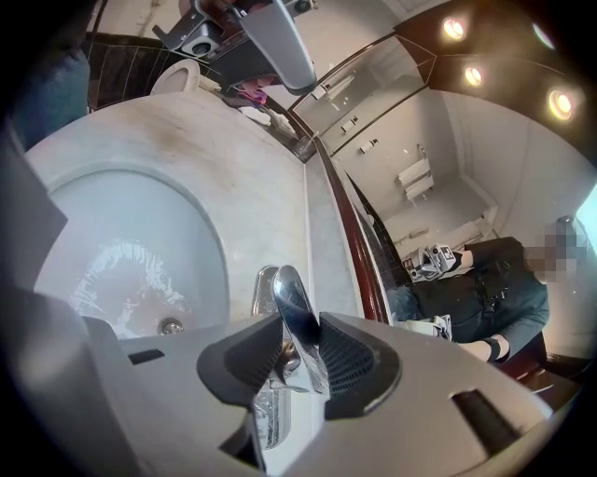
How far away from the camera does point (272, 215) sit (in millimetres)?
310

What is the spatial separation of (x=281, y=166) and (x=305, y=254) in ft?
1.147

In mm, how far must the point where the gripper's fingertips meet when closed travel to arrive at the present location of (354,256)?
165

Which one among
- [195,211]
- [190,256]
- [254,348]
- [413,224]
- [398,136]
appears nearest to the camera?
[254,348]

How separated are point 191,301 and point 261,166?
0.380 metres

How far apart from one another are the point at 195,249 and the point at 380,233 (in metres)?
1.935

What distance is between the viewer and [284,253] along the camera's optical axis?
276mm

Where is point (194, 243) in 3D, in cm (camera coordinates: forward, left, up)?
(16.8, 14.4, -0.4)

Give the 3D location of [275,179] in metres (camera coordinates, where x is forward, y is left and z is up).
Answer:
(0.398, 0.070, 0.183)

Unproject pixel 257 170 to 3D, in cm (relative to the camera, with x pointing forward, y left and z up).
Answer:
(35.5, 11.3, 19.1)

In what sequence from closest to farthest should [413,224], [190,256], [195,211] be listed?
1. [190,256]
2. [195,211]
3. [413,224]

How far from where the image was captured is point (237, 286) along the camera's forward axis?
0.600 feet

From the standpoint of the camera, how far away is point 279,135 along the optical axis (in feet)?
2.188

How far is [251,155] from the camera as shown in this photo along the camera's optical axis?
0.369 metres

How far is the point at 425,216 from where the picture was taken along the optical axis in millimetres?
1283

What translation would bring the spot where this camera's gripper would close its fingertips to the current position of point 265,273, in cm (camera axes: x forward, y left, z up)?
(11.4, 4.7, 0.0)

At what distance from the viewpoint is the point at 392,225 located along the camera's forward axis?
5.203 ft

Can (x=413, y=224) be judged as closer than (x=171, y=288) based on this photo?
No

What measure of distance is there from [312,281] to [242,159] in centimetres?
35.0

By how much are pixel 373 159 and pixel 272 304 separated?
4.787 ft

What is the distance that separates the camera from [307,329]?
95 mm

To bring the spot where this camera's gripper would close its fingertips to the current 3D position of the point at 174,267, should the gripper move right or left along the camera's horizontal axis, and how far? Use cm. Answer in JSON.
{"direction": "left", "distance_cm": 14.5}

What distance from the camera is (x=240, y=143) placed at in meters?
0.357

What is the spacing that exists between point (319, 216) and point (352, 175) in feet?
3.907

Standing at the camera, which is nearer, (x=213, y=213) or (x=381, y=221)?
(x=213, y=213)

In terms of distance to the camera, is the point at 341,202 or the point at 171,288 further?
the point at 341,202

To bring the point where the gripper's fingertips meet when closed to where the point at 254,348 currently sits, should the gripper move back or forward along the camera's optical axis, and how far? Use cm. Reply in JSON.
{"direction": "back", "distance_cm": 4.4}
